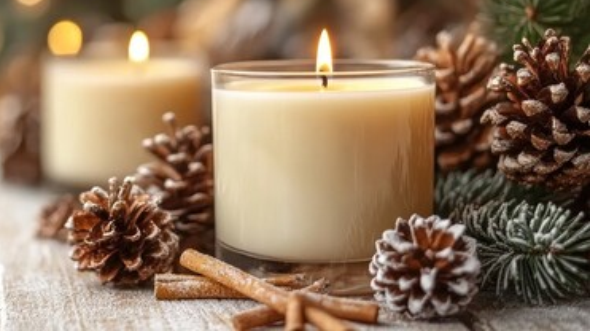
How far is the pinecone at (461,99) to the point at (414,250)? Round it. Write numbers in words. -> five inches
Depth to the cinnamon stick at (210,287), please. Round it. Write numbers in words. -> thirty inches
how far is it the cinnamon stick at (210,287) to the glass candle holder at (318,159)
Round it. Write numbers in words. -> three inches
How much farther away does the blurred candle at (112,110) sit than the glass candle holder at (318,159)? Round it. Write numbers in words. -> eight inches
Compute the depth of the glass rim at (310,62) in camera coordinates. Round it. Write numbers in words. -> thirty-two inches
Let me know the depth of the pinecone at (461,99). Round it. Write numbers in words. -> thirty-two inches
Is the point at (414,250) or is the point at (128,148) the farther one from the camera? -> the point at (128,148)
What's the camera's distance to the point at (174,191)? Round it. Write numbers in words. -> thirty-two inches
